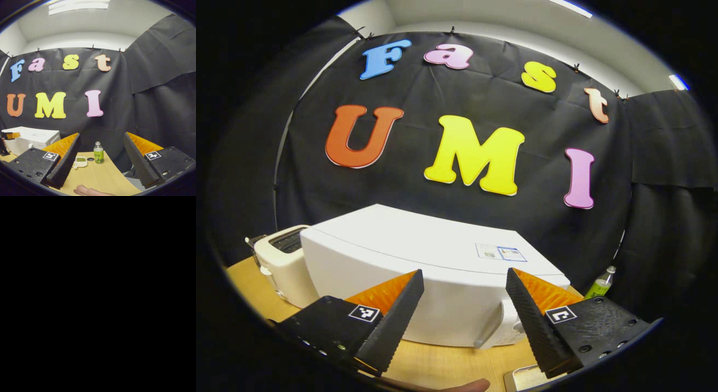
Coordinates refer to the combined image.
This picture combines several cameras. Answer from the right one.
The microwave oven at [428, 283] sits 16.6 cm from the camera.
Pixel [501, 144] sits 59.8 cm from the camera.
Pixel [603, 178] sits 58.3 cm from the camera.
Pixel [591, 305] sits 5.6 cm from the camera.
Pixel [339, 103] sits 50.8 cm from the camera.
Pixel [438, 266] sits 19.2 cm from the camera.
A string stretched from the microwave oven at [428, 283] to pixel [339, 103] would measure 80.2 cm.
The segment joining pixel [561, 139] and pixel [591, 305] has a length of 74.2 cm.
